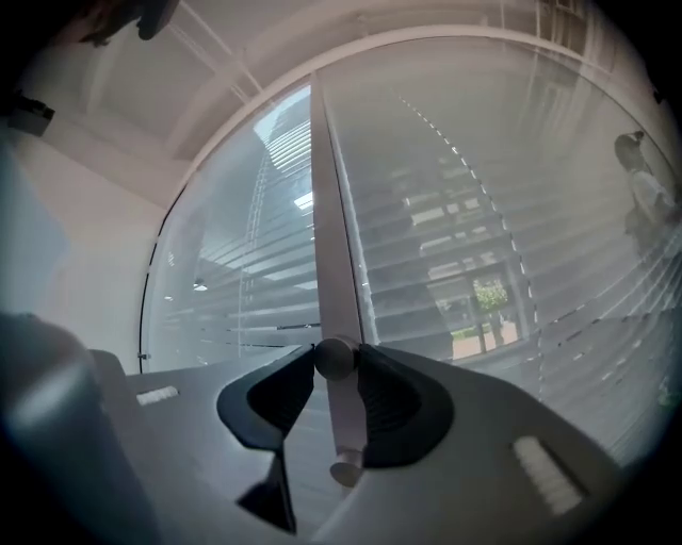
1. I'd like to know the distance between point <338, 408> and the small round grey metal knob @ <337, 358>. Round it. Tell me briefly.
The distance from point <338, 408> to the small round grey metal knob @ <337, 358> is 2 in.
2. is the small round grey metal knob @ <337, 358> nearer to camera compared to point <287, 362>
no
3. What is the depth value of point <288, 364>? Round it. Tell me briefly.
The distance from the camera to point <288, 364> is 3 in.
4. Tell me the distance between point <287, 362> and point <370, 380>. Round it. Tell me briefly.
The distance of point <287, 362> from point <370, 380> is about 2 in.
5. Report the depth value at point <326, 347>. Round it. Tell me briefly.
Seen from the camera, point <326, 347> lies at a depth of 4 in.
6. What distance is point <329, 357> from the camera at? Round it. Tell me briefly.
Point <329, 357> is at a depth of 4 in.
